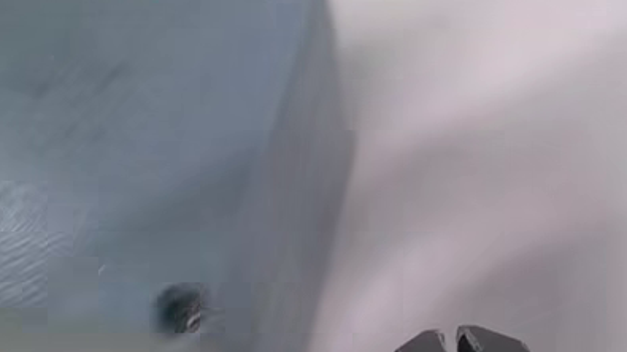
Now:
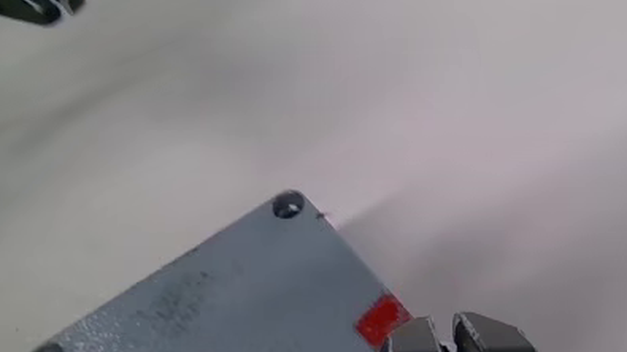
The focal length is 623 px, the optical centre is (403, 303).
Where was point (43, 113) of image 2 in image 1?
out of view
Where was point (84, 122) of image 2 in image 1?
out of view
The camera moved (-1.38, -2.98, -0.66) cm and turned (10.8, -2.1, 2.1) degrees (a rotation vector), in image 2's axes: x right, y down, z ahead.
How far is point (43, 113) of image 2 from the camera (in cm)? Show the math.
Same point in image 1: out of view, so can't triangulate
Estimated depth ≈ 24.7 cm
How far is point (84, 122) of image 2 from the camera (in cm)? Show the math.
Same point in image 1: out of view, so can't triangulate
Estimated depth ≈ 24.2 cm
